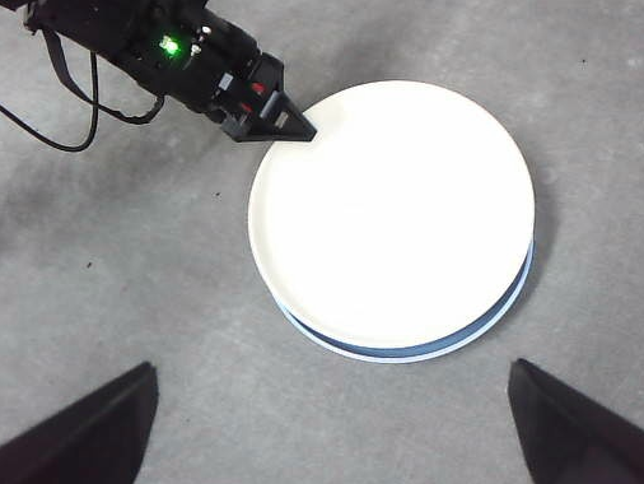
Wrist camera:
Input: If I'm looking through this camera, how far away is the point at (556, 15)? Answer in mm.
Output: 527 millimetres.
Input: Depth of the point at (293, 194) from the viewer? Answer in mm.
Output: 441 millimetres.
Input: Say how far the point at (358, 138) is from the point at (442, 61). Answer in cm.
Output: 14.4 centimetres.
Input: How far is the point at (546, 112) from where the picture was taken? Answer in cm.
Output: 48.0 centimetres.
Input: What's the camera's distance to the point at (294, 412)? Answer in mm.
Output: 400 millimetres.
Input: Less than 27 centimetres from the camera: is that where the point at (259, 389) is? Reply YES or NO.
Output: NO.
